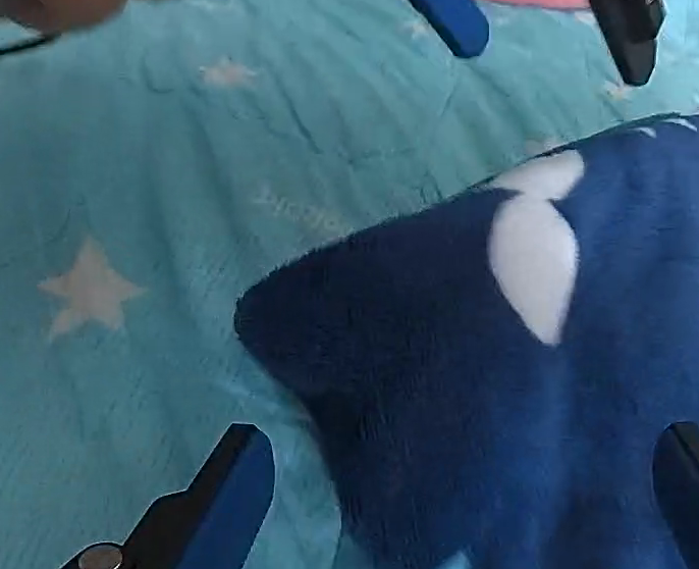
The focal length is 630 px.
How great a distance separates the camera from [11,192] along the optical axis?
15.1 centimetres

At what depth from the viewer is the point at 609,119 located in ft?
0.972

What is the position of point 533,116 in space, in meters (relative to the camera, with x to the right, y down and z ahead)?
(0.080, -0.074, 0.263)

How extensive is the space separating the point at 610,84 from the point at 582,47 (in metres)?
0.042

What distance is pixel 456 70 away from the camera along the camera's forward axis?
0.268 meters

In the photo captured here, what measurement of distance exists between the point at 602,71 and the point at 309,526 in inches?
12.57

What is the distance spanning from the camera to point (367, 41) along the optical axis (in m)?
0.255

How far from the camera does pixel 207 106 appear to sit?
0.196 m

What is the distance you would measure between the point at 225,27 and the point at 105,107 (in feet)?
0.250

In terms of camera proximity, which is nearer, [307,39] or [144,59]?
[144,59]

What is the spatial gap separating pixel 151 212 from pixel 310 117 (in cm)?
7.5

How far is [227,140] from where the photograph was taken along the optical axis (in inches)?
7.44

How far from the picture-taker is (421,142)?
0.226 m

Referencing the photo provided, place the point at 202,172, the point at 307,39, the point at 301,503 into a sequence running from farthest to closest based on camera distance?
the point at 307,39
the point at 202,172
the point at 301,503

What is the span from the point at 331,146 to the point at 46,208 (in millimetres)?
96

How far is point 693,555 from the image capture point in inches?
3.20

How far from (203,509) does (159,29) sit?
7.42 inches

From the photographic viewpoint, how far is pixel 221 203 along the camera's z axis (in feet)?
0.564

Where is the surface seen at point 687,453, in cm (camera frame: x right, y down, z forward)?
(5.3, 2.8, 8.8)

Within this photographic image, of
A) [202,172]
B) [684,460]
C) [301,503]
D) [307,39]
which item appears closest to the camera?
[684,460]

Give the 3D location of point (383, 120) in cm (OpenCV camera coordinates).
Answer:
(1.2, -6.0, 22.6)

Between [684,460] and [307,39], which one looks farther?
[307,39]

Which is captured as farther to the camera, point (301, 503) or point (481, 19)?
point (481, 19)
